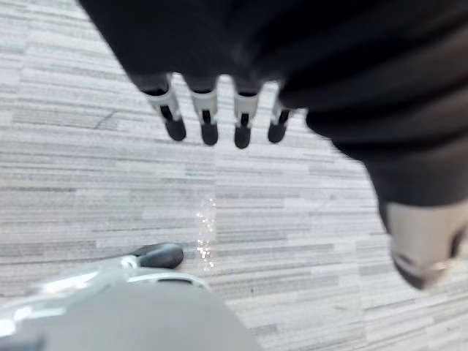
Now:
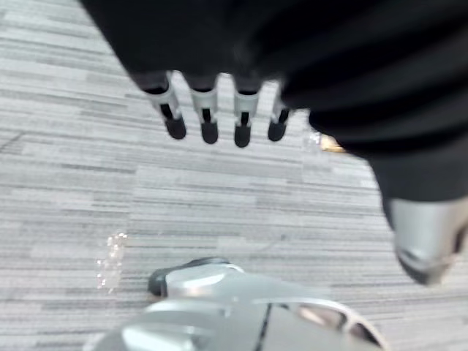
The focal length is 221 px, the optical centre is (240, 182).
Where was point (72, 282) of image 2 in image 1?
[180, 238]
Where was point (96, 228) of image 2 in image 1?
[191, 193]
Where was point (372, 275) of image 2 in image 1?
hidden
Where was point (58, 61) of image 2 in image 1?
hidden
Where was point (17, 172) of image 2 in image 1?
[117, 147]
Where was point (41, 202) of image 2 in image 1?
[142, 172]
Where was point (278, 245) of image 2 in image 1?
[329, 204]
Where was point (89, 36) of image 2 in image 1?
hidden
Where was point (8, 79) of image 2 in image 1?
[89, 59]
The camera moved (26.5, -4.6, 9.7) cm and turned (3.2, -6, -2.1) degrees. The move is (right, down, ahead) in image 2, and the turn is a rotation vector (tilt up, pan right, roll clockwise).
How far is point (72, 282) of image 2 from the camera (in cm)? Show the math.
Same point in image 1: (180, 238)
Lens distortion: small
With the camera's turn undone = (180, 238) rotated by (-3.2, 6, 2.1) degrees = (201, 248)
Parallax in x = 201 - 72 = 129 px
Pixels from centre = 201 - 240 = -39 px
Depth = (focal length × move right - pixels from centre × move ahead) / parallax = (221 × 26.5 - (-39) × 9.7) / 129 = (5856.5 - (-378.3)) / 129 = 6234.8 / 129 = 48.3 cm
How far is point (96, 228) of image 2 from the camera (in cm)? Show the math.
Same point in image 1: (191, 193)
Lens distortion: small
With the camera's turn undone = (191, 193) rotated by (-3.2, 6, 2.1) degrees = (214, 204)
Parallax in x = 214 - 96 = 118 px
Pixels from centre = 214 - 240 = -26 px
Depth = (focal length × move right - pixels from centre × move ahead) / parallax = (221 × 26.5 - (-26) × 9.7) / 118 = (5856.5 - (-252.2)) / 118 = 6108.7 / 118 = 51.8 cm
